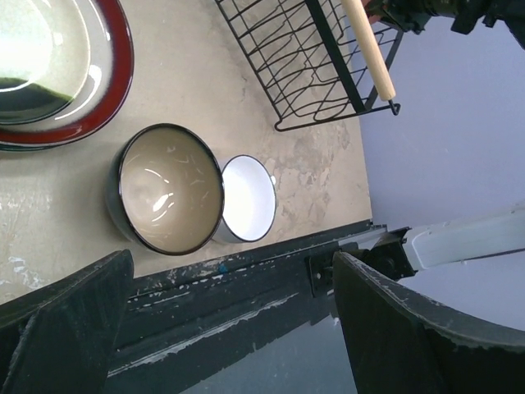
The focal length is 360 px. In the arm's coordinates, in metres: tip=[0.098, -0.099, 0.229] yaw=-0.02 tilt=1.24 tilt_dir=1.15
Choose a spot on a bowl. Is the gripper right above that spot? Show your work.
Bowl: at (166, 192)
Going straight down, the gripper lands at: (36, 265)
Error right in the picture ≈ 0.116 m
Error up in the picture ≈ 0.082 m
Picture right, in the arm's axes = (cos(yaw), sin(yaw)) = (cos(-0.02), sin(-0.02)) = (1.000, -0.020)
Picture up, in the arm's axes = (-sin(yaw), cos(yaw)) = (0.020, 1.000)
Move = error right * picture right + error up * picture up = 0.116 * (1.000, -0.020) + 0.082 * (0.020, 1.000) = (0.118, 0.080) m
Target = tip + move = (0.098, -0.099) + (0.118, 0.080) = (0.216, -0.019) m
Distance to move = sqrt(0.118^2 + 0.080^2) = 0.143 m
Lined up (within 0.02 m)? 0.143 >= 0.02, so no
